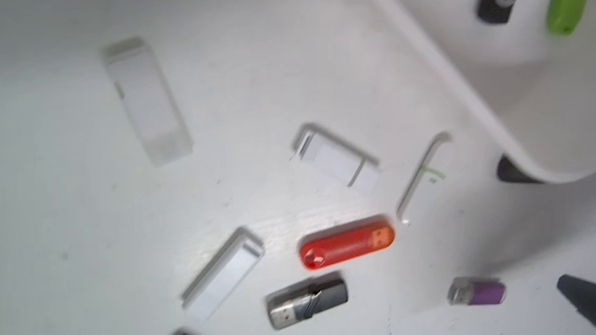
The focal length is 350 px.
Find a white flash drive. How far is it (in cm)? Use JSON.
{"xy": [432, 172], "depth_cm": 22.6}
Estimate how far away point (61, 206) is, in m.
0.177
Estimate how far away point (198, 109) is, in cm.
17.9
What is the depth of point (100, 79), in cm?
16.4
